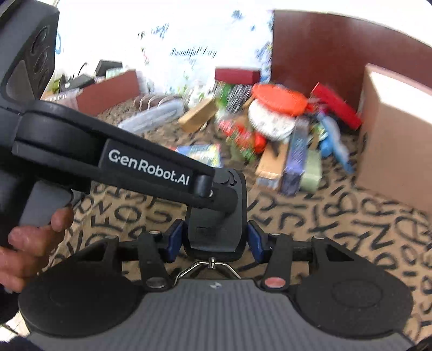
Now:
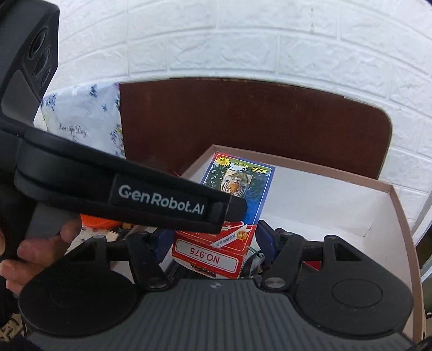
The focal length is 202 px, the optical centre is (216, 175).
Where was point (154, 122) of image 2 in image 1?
[311, 44]
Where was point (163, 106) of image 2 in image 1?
[321, 32]
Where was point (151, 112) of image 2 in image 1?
[309, 36]
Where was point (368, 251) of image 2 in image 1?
out of view
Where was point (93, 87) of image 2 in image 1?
[237, 10]
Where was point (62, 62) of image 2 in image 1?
out of view
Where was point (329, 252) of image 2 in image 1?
on the gripper
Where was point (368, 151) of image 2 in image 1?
out of view
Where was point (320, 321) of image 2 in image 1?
on the gripper
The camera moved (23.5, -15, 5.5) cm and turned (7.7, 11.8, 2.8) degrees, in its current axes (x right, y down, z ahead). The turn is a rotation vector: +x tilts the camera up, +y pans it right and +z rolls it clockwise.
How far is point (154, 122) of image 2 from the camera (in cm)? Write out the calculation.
Match in image 1: (311, 44)
Lens distortion: too large to triangulate
Depth by eye ≈ 35.5 cm
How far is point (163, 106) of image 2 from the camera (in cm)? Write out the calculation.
Match in image 1: (321, 32)
Lens distortion: too large to triangulate
Depth by eye ≈ 33.1 cm
